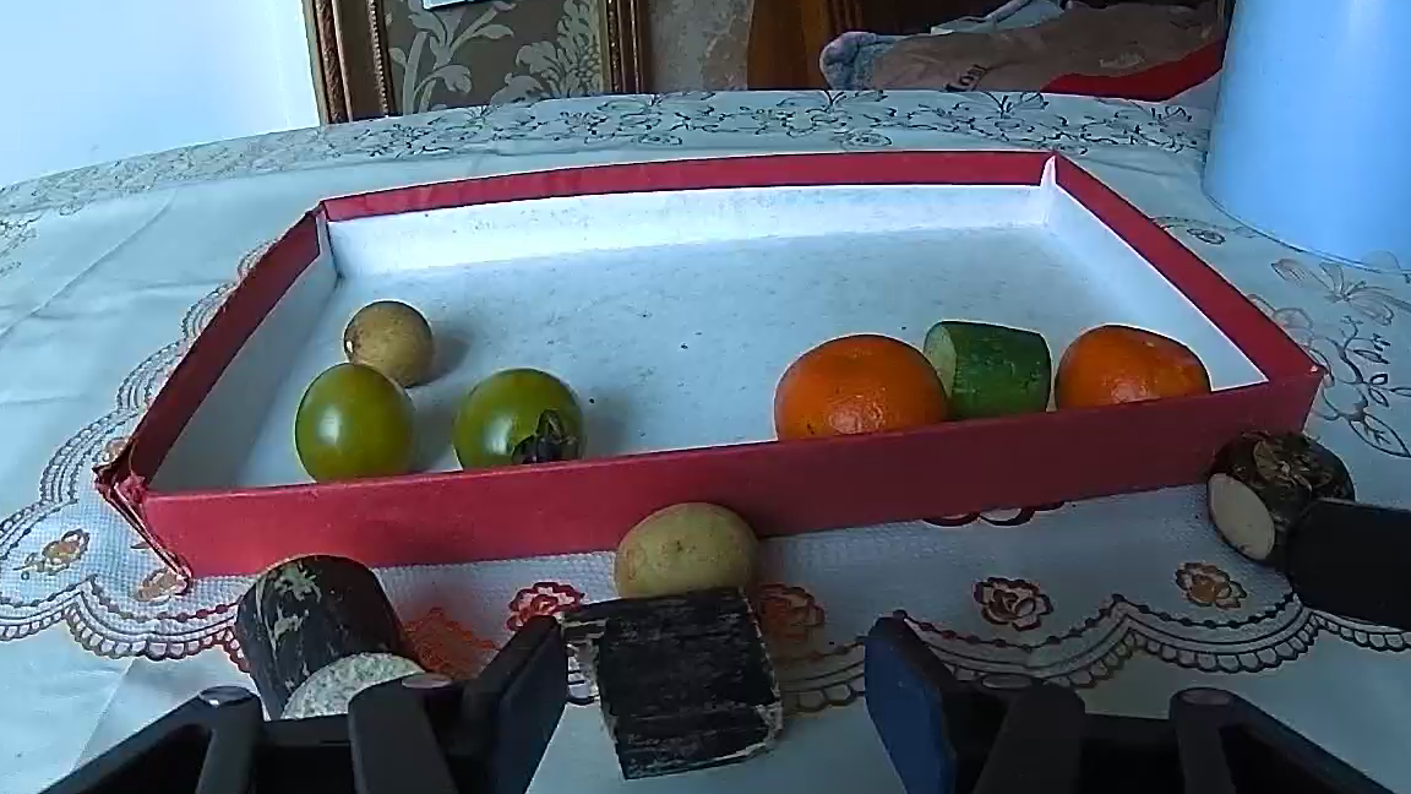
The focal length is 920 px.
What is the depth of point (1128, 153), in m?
0.499
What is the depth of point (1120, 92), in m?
1.130
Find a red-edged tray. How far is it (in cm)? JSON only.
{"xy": [668, 284], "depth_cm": 34.1}
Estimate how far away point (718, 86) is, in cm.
125.4
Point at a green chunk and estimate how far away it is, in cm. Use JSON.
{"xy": [987, 368], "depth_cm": 23.1}
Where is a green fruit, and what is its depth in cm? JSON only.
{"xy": [355, 423], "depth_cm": 22.3}
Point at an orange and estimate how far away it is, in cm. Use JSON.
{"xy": [851, 384], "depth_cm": 21.8}
